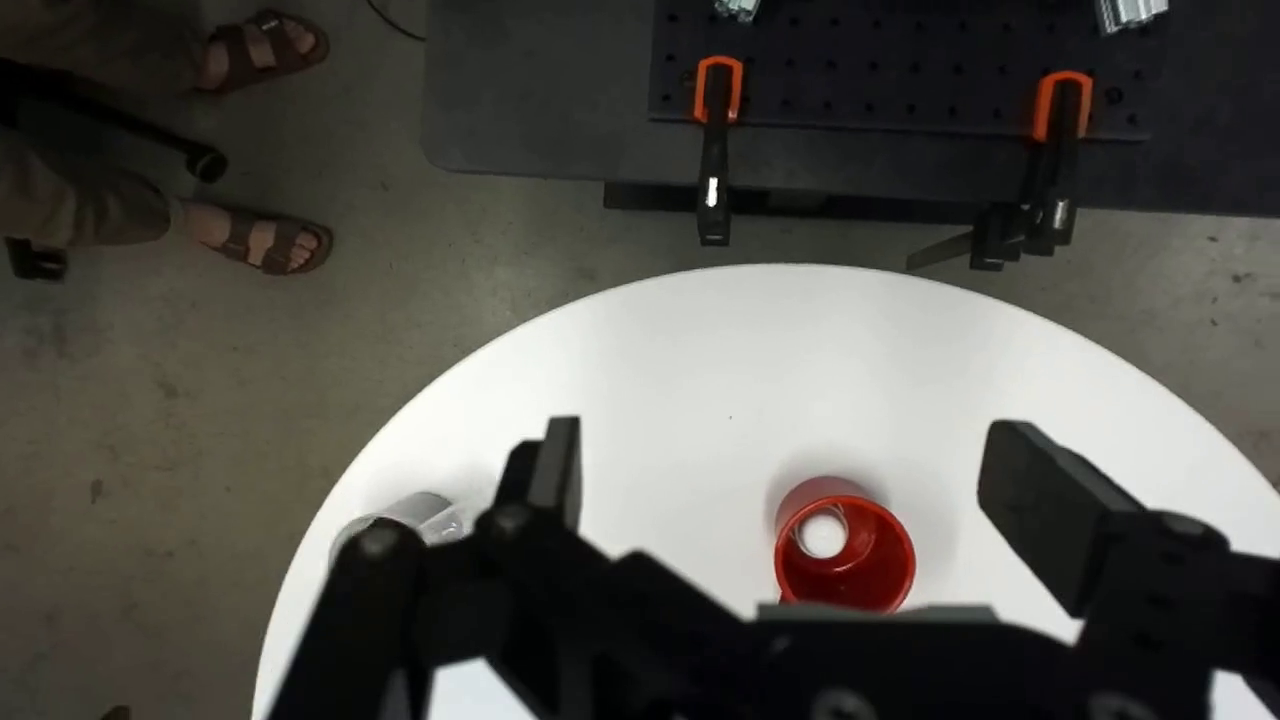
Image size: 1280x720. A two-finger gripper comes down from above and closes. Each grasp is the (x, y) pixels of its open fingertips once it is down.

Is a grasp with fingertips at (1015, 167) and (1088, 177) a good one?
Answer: Yes

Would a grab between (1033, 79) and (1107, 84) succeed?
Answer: No

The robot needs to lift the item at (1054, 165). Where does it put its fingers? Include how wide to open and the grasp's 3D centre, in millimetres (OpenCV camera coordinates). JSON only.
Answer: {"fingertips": [[1020, 166], [1083, 168]], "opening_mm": 37, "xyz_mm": [257, -122, 459]}

